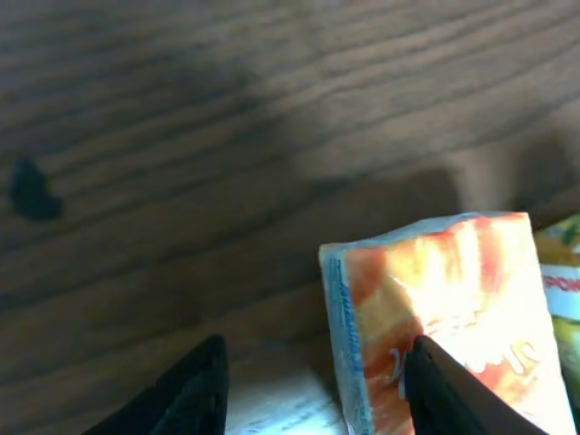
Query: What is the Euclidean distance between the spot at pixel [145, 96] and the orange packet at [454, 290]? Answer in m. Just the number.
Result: 0.094
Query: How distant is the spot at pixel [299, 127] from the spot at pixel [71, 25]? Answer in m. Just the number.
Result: 0.065
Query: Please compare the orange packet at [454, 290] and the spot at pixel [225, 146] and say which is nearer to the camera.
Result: orange packet at [454, 290]
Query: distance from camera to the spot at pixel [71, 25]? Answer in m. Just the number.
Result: 0.105
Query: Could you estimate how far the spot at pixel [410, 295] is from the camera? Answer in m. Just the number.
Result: 0.088
